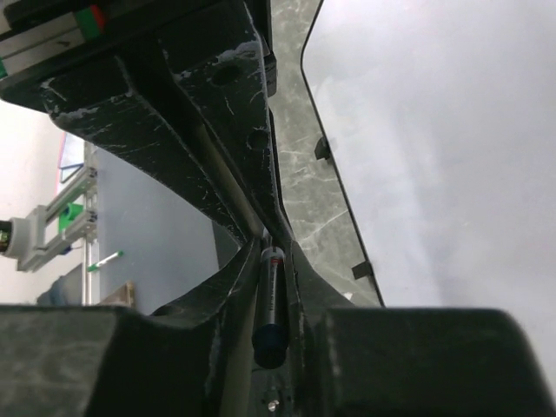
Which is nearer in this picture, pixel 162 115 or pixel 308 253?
pixel 162 115

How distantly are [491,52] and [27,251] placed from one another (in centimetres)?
112.2

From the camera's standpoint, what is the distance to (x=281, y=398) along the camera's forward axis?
39.5 cm

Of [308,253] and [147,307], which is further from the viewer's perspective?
[147,307]

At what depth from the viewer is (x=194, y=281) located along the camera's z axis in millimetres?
535

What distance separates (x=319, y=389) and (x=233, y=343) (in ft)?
0.142

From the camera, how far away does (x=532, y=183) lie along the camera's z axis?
0.183 m

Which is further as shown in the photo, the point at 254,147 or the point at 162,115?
the point at 254,147

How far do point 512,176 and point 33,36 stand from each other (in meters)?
0.222

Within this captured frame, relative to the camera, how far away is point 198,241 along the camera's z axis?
0.545m

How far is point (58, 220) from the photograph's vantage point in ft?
3.060

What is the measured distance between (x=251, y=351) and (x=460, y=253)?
0.176m

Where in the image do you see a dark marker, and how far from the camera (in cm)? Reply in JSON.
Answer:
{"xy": [271, 304], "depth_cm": 10.8}

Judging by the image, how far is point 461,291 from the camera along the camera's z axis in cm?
23.3

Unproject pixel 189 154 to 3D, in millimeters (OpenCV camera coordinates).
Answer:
(-31, -17, 110)

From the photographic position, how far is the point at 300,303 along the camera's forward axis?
0.084 metres

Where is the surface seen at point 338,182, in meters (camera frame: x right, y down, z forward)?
(0.064, -0.030, 0.410)

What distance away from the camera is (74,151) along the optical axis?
1.254 meters
